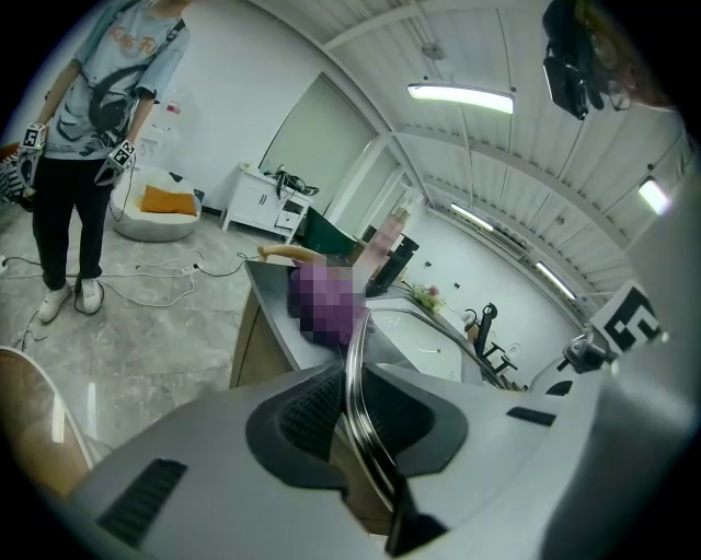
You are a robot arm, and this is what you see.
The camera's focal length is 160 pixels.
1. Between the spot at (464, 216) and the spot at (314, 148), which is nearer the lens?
spot at (314, 148)
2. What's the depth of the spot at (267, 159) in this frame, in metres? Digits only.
1.95
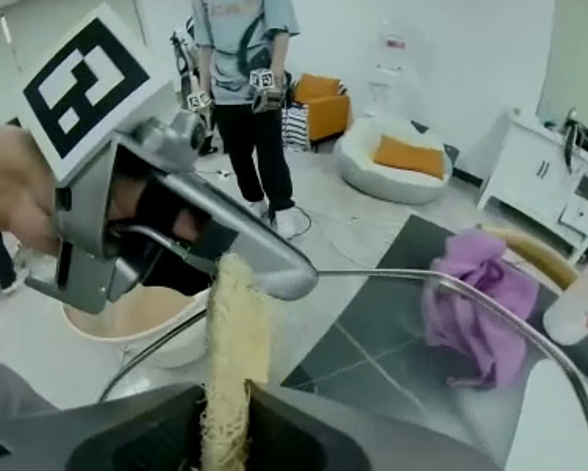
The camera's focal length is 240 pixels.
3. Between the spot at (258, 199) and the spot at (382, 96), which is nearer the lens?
spot at (258, 199)
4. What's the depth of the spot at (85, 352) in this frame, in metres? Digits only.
0.78
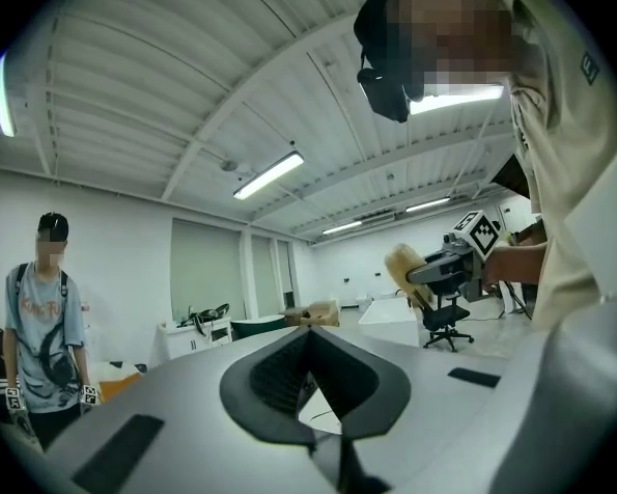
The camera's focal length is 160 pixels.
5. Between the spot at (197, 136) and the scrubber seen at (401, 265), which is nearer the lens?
scrubber seen at (401, 265)
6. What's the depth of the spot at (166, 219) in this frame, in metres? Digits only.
2.15
